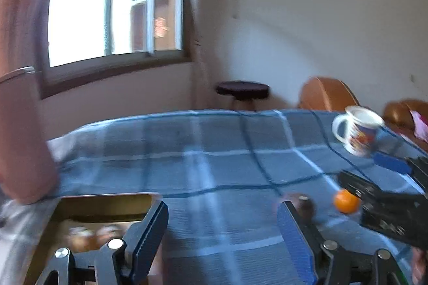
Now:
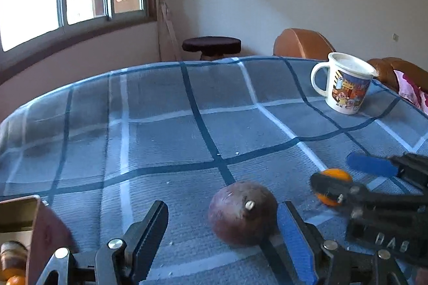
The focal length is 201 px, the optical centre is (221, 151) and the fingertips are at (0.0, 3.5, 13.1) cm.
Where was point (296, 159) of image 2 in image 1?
[323, 185]
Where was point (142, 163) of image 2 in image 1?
[219, 182]
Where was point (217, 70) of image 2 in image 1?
[265, 121]
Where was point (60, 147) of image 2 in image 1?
[140, 165]
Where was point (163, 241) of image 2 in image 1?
[241, 229]
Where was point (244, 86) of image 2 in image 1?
[285, 134]
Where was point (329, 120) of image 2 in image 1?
[346, 160]
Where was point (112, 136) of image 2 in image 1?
[189, 162]
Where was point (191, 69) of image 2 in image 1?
[246, 119]
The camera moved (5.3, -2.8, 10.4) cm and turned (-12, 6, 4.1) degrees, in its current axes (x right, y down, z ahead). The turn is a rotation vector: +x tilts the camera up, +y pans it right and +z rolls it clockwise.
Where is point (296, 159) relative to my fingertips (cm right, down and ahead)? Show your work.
Same point in image 1: (323, 185)
Lens distortion: too large to triangulate
Depth by eye ≈ 22.0 cm
Right of the camera ≈ 8.7 cm
Down from the camera ≈ 0.9 cm
Offset = (right, down, depth) − fingertips = (8.7, 0.9, 22.0) − (0.0, 3.5, 13.1) = (8.7, -2.6, 8.9) cm
Between the fingers? no
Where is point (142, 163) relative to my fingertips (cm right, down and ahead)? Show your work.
Same point in image 1: (219, 182)
Lens distortion: too large to triangulate
Depth by eye ≈ 20.5 cm
Right of the camera ≈ -8.5 cm
Down from the camera ≈ 1.2 cm
Offset = (right, down, depth) − fingertips = (-8.5, 1.2, 20.5) − (0.0, 3.5, 13.1) = (-8.5, -2.3, 7.4) cm
Between the fingers? no
